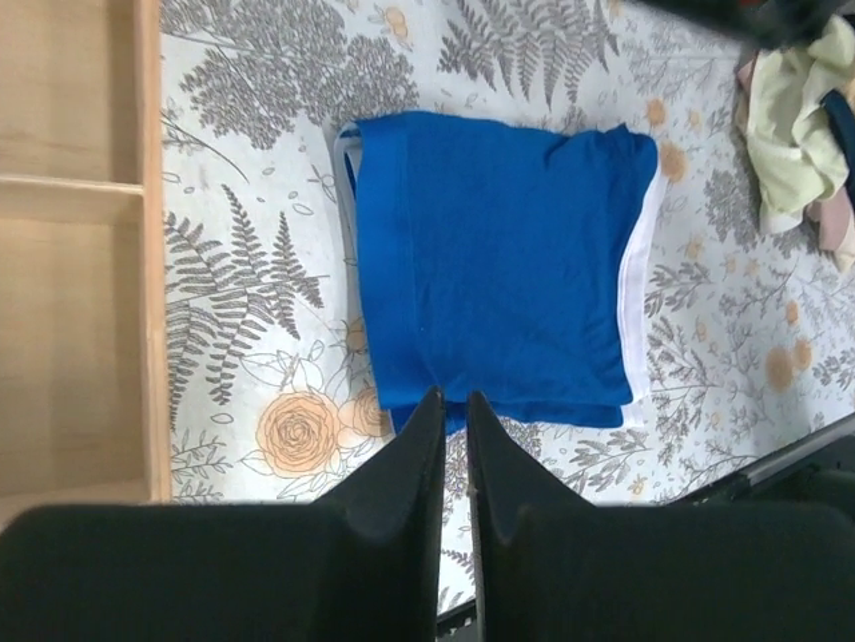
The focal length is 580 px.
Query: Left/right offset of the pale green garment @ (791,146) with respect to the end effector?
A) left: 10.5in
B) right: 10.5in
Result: B
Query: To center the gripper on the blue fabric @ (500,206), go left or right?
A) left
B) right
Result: B
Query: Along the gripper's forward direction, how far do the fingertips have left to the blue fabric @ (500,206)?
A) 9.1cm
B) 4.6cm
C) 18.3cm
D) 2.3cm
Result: C
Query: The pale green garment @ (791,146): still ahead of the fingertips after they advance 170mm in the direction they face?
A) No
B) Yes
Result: B
